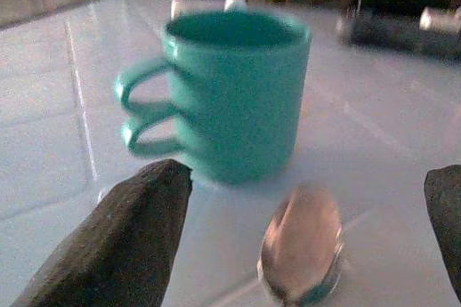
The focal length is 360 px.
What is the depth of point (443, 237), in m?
0.09
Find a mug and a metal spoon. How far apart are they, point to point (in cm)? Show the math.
Mug: pixel (233, 64), depth ≈ 16.9 cm
Metal spoon: pixel (299, 264), depth ≈ 16.3 cm
Offset across the image ≈ 9.7 cm
Depth offset = 16.9 - 16.3 = 0.6 cm
Total distance = √(offset across the image² + depth offset²) = √(9.7² + 0.6²) = 9.7 cm
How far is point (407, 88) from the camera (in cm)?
37.8
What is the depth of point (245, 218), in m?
0.20
